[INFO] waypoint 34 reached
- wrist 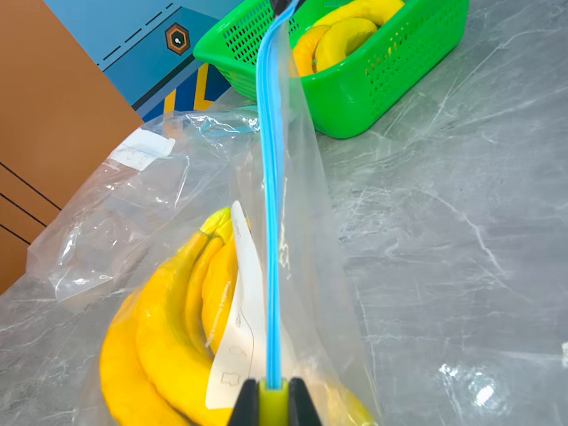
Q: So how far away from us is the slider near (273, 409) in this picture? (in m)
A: 0.087 m.
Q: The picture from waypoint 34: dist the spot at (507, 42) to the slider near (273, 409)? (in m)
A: 0.412 m.
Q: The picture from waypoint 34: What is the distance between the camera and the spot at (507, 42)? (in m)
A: 0.344 m.
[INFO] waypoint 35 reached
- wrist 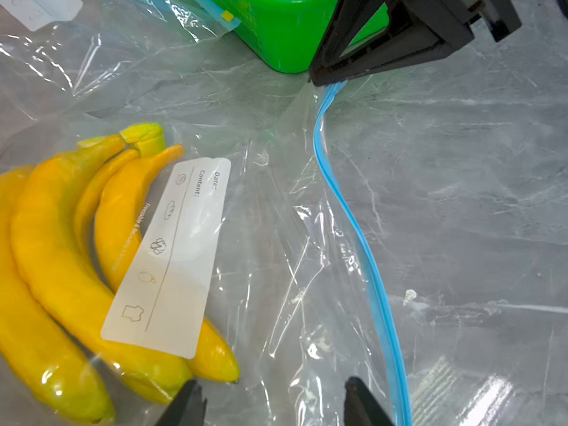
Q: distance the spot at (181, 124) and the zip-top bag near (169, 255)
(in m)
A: 0.158 m.
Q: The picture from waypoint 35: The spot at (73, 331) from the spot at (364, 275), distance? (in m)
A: 0.194 m.
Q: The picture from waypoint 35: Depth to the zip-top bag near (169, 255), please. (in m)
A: 0.207 m.
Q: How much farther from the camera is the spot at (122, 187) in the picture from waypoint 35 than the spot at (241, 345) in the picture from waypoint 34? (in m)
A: 0.057 m.
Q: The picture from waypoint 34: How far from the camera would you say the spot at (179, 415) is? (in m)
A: 0.189 m.
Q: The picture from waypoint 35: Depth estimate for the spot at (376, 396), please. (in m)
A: 0.214 m.
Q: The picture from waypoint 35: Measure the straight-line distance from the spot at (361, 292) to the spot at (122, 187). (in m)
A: 0.199 m.
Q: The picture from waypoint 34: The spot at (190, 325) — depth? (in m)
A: 0.230 m.
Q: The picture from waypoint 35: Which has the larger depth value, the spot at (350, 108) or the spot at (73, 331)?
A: The spot at (350, 108).
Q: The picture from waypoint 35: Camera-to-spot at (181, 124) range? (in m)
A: 0.319 m.
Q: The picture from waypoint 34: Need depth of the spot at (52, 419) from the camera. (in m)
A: 0.306 m.
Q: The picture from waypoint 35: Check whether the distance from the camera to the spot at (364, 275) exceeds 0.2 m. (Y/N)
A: Y.
